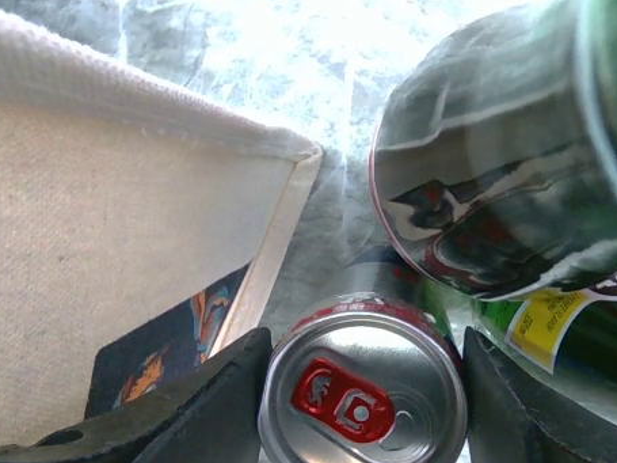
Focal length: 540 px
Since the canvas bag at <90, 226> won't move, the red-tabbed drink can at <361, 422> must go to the left in the image to meet it.
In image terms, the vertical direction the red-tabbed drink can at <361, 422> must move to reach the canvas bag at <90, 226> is up.
